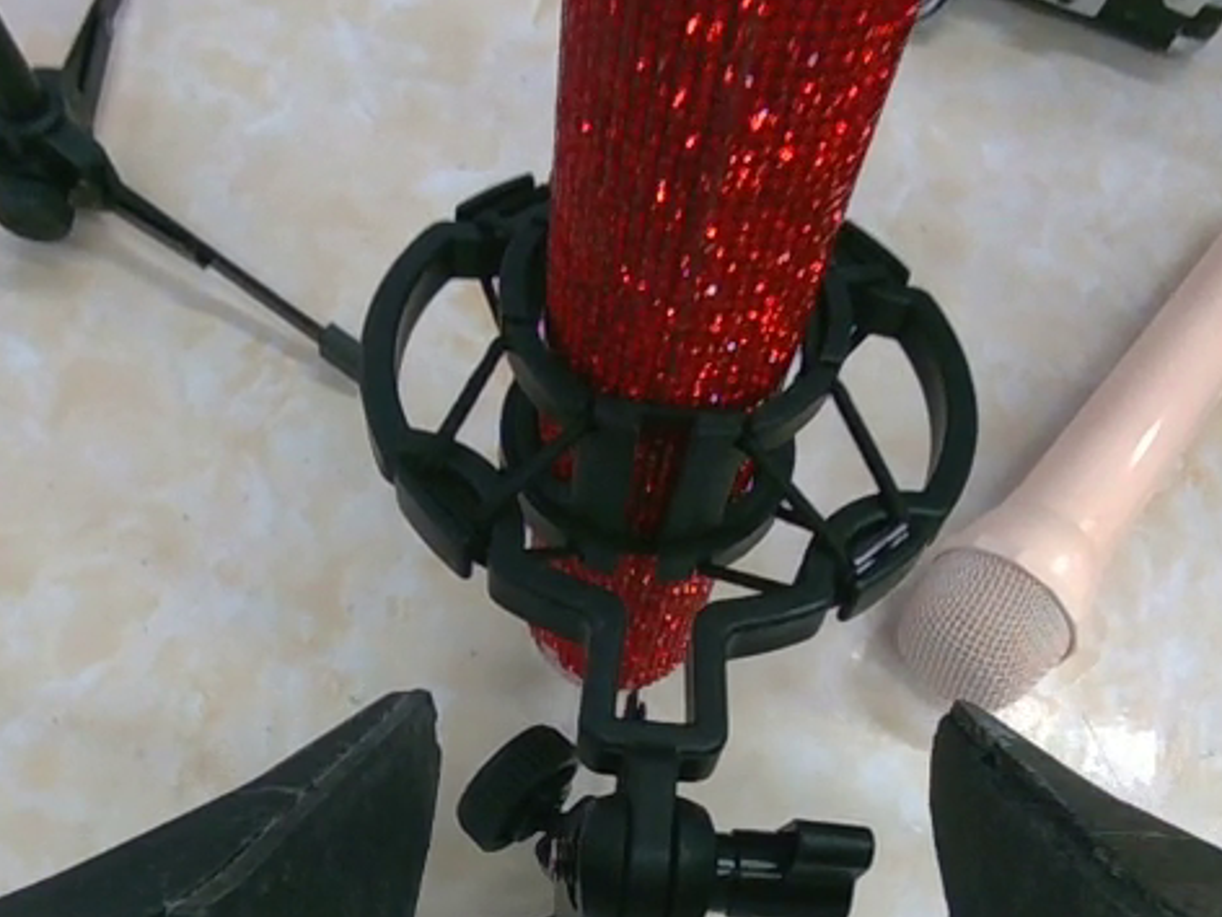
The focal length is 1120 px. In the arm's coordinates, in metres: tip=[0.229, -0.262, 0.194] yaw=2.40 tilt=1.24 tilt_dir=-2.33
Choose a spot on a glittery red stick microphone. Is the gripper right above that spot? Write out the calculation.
Glittery red stick microphone: pixel (726, 55)
Spot straight below the gripper: (673, 730)
Gap right in the picture ~ 0.003 m
Gap up in the picture ~ 0.058 m
Picture right, in the arm's axes = (cos(yaw), sin(yaw)) = (cos(2.40), sin(2.40)) = (-0.737, 0.675)
Picture up, in the arm's axes = (-sin(yaw), cos(yaw)) = (-0.675, -0.737)
Move = gap right * picture right + gap up * picture up = 0.003 * (-0.737, 0.675) + 0.058 * (-0.675, -0.737) = (-0.041, -0.041) m
Target = tip + move = (0.229, -0.262) + (-0.041, -0.041) = (0.188, -0.303) m
Distance to move = sqrt((-0.041)**2 + (-0.041)**2) = 0.058 m
Lined up (within 0.02 m)? 0.058 >= 0.02, so no
